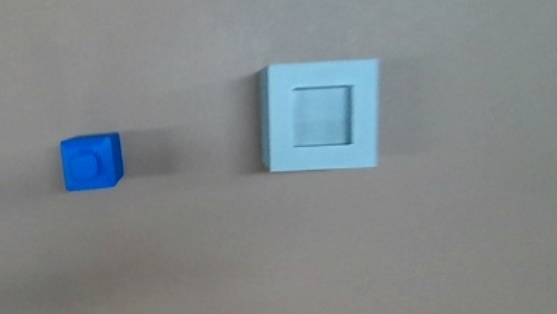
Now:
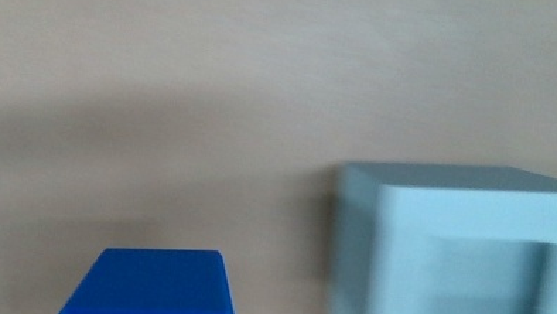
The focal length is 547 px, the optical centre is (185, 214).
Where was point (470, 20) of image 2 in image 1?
out of view
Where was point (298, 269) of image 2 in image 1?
[241, 134]
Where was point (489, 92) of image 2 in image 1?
[334, 24]
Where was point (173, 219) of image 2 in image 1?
[167, 112]
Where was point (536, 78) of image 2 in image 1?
[358, 14]
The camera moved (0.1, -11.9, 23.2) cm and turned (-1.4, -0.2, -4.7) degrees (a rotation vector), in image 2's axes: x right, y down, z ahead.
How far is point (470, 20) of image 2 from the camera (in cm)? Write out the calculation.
Match in image 1: out of view, so can't triangulate
Depth ≈ 27.8 cm
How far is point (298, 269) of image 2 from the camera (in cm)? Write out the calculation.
Match in image 1: (241, 134)
Lens distortion: small
With the camera's turn undone = (241, 134) rotated by (1.4, 0.2, 4.7) degrees = (250, 125)
Disparity in y = 125 − 269 = -144 px
Pixels from centre = 125 − 214 = -89 px
Depth = (focal length × move down − pixels from centre × move ahead) / disparity = (547 × (-11.9) − (-89) × 23.2) / (-144) = (-6509.3 − (-2064.8)) / (-144) = -4444.5 / (-144) = 30.9 cm
